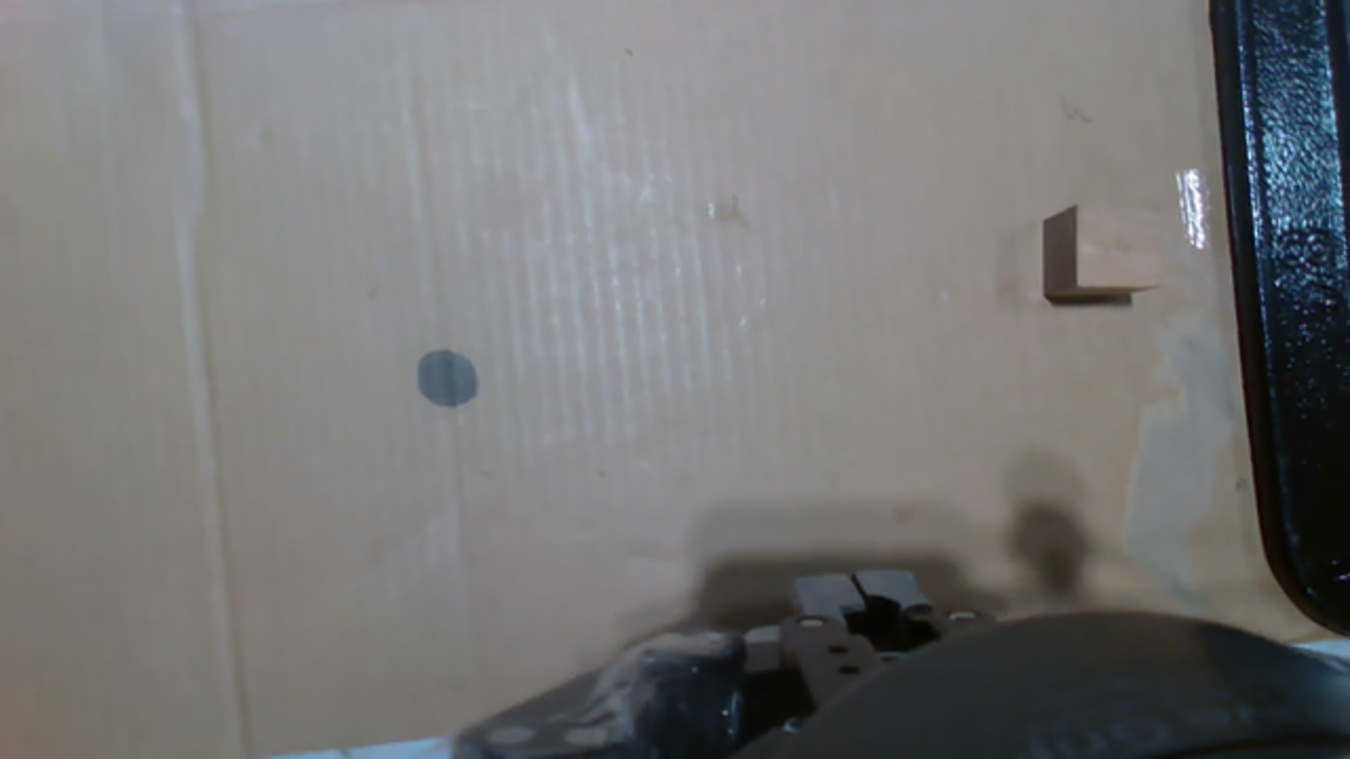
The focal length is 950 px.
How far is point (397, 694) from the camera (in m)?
0.354
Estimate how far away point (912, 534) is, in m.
0.363
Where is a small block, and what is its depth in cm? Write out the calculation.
Location: (1104, 241)
Opposite edges: (1101, 208), (1104, 295)
Size in pixels = √((1104 − 1101)² + (295 − 208)²) = 87 px
True size ≈ 3.0 cm
Depth = focal length × true size / size in pixels = 950 × 3.0 / 87 = 32.8 cm
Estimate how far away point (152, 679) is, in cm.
35.0
